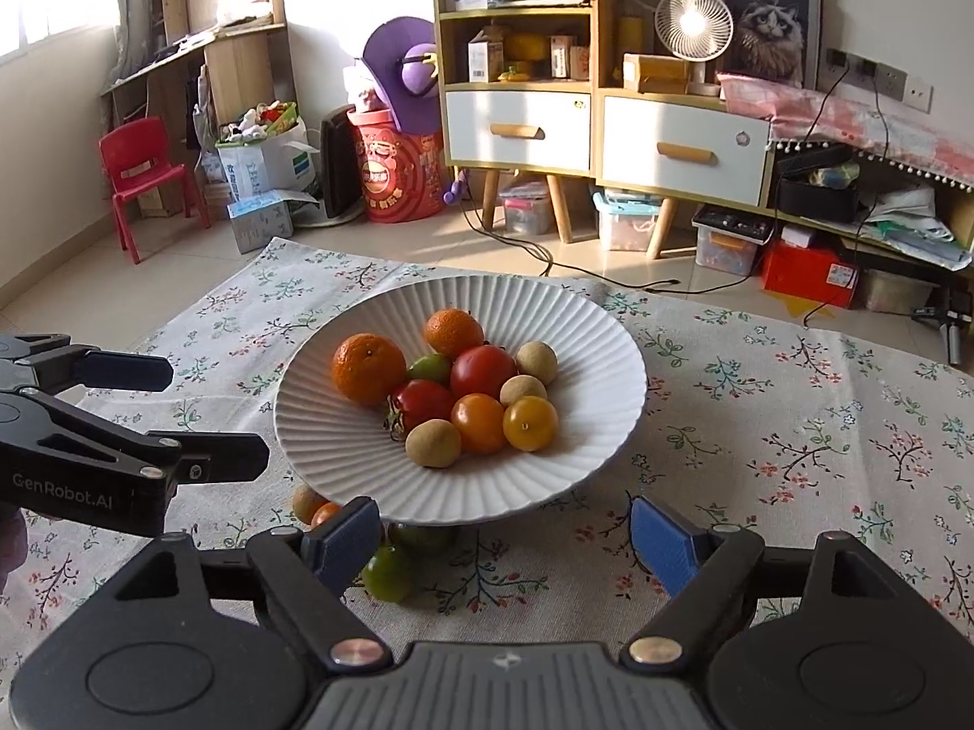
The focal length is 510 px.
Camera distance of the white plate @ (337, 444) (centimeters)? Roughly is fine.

Roughly 26 cm

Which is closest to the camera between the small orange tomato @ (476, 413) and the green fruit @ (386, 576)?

The green fruit

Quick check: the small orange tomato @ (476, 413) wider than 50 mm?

No

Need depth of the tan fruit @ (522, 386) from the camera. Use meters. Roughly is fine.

Roughly 0.27 m

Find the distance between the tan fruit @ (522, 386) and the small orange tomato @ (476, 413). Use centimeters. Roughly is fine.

Roughly 3 cm

